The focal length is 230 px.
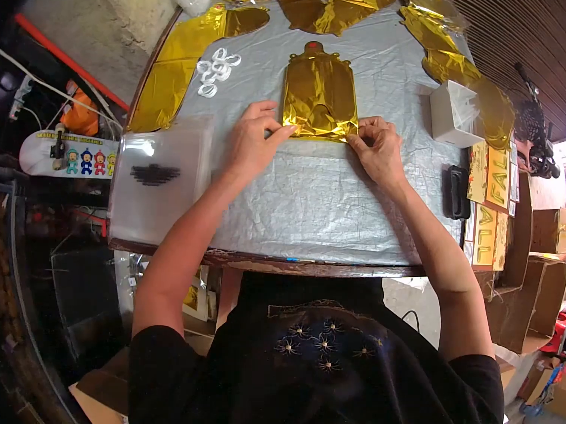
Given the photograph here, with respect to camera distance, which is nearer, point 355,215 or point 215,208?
point 215,208

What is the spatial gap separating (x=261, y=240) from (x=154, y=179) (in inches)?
9.19

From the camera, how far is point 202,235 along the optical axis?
319mm

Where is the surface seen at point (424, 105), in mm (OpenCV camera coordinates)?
(300, -233, 390)

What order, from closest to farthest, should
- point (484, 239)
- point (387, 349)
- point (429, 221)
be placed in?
point (387, 349)
point (429, 221)
point (484, 239)

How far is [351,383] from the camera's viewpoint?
18.6 cm

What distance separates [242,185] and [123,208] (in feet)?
0.864

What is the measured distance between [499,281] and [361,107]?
114.3 cm

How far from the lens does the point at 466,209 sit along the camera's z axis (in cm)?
35.4

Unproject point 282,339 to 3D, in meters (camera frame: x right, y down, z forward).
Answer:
(-0.004, 0.153, 0.247)

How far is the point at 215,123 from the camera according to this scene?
1.313 ft

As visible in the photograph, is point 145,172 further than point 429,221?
Yes

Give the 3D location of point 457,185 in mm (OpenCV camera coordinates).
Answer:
(360, -57, 375)

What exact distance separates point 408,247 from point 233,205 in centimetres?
32.5

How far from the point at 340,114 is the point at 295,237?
0.232 m

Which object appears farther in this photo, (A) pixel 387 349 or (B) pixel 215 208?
(B) pixel 215 208

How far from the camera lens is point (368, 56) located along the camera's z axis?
403 millimetres

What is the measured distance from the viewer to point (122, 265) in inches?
34.16

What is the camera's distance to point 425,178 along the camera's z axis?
38.3cm

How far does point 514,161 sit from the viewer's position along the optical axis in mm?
327

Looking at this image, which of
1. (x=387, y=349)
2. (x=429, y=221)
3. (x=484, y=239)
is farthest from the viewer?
(x=484, y=239)

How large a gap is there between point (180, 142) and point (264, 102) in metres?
0.169

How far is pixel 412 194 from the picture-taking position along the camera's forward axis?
311mm
